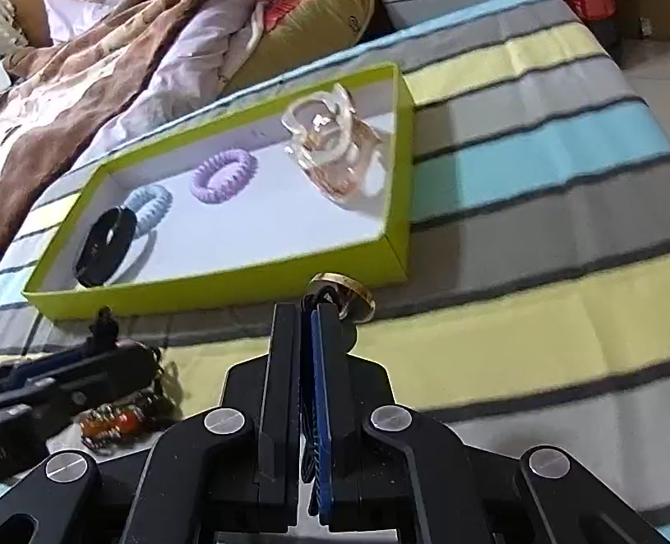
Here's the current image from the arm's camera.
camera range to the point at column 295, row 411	0.090 metres
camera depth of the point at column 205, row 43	0.801 metres
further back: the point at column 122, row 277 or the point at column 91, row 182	the point at column 91, row 182
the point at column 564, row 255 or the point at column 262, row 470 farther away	the point at column 564, row 255
